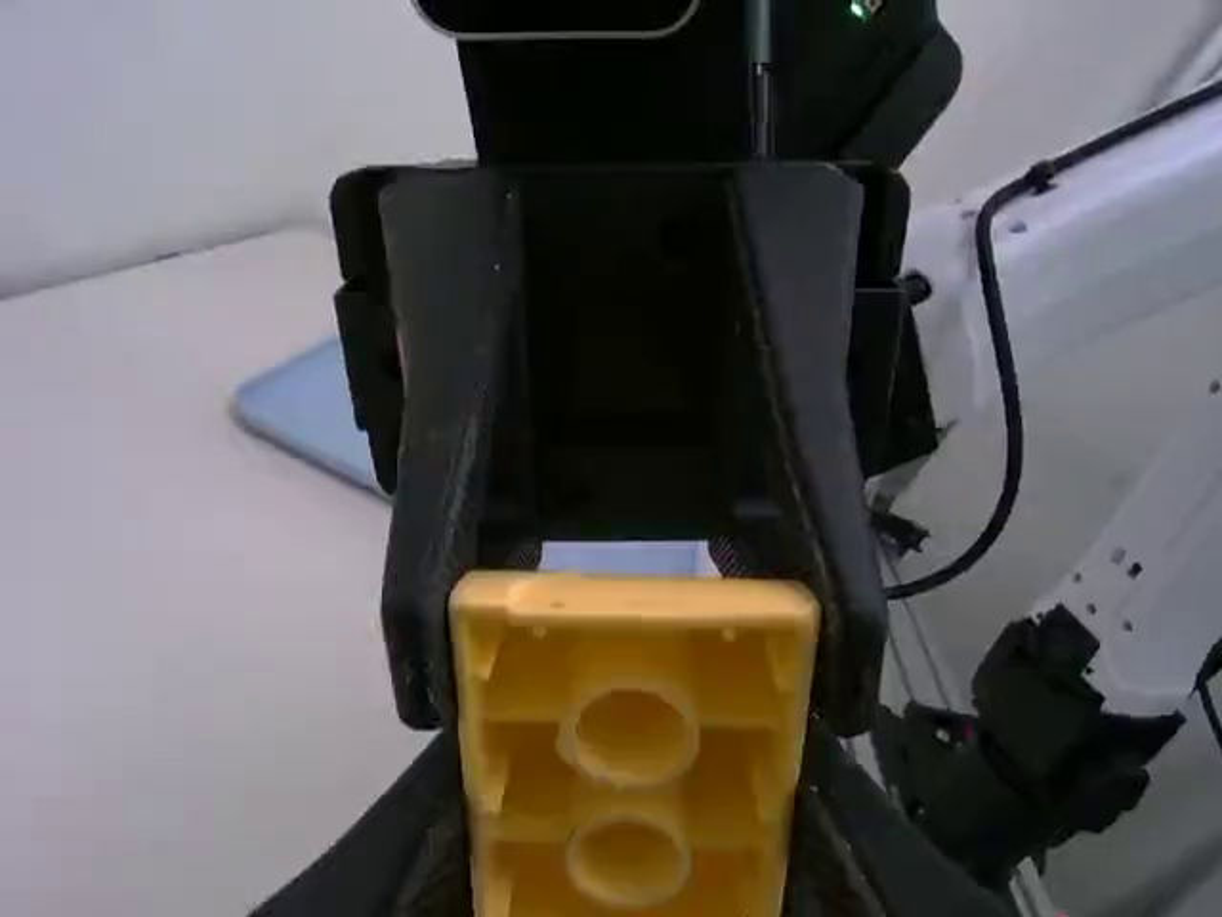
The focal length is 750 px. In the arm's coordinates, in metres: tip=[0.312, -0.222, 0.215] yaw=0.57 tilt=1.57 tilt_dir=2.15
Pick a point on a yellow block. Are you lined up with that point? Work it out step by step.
Yellow block: pixel (634, 671)
Where the gripper would land if lowered straight down: (631, 736)
Offset right in the picture ≈ -0.011 m
Offset up in the picture ≈ -0.019 m, after correcting for the viewing angle (in raw pixels, the point is above the landing spot)
Picture right, in the arm's axes = (cos(yaw), sin(yaw)) = (cos(0.57), sin(0.57)) = (0.842, 0.540)
Picture up, in the arm's axes = (-sin(yaw), cos(yaw)) = (-0.540, 0.842)
Move = offset right × picture right + offset up × picture up = -0.011 × (0.842, 0.540) + (-0.019) × (-0.540, 0.842) = (0.001, -0.022) m
Goal = tip + move = (0.312, -0.222) + (0.001, -0.022) = (0.313, -0.244) m
Length of the move = √(0.001² + (-0.022)²) = 0.022 m
Lined up (within 0.02 m)? 0.022 ≥ 0.02, so no
